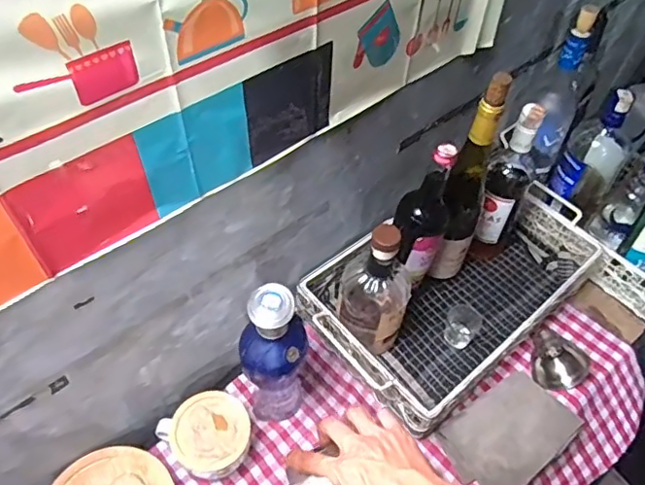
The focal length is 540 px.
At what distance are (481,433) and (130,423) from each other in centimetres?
44.6

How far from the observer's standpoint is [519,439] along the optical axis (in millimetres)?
699

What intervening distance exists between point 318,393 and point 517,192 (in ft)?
1.33

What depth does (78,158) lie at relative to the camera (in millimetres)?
417

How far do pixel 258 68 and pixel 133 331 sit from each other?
312 millimetres

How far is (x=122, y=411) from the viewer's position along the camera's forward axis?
66.6 cm

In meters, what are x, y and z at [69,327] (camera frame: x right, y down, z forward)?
(-0.240, 0.080, 0.520)

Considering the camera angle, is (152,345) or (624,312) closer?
(152,345)

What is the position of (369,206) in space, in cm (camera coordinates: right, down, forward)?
(6.9, -5.3, 80.0)

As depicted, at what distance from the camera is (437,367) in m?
0.77

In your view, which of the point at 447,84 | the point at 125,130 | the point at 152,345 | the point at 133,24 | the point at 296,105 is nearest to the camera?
the point at 133,24

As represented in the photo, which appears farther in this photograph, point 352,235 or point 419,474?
point 352,235

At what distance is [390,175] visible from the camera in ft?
2.57

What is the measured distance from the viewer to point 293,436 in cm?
75.4

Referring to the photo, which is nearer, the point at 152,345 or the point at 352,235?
the point at 152,345

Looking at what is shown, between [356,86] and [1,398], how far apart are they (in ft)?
1.54

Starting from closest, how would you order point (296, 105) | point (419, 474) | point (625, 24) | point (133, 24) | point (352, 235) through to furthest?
1. point (133, 24)
2. point (419, 474)
3. point (296, 105)
4. point (352, 235)
5. point (625, 24)

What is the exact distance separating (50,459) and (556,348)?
661 mm

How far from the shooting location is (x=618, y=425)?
2.541 feet

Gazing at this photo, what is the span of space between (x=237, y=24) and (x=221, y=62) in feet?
0.11

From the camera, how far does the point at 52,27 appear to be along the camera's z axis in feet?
1.11

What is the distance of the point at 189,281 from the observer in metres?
0.61

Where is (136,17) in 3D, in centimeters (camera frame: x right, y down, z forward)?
(-12.8, -15.5, 37.3)
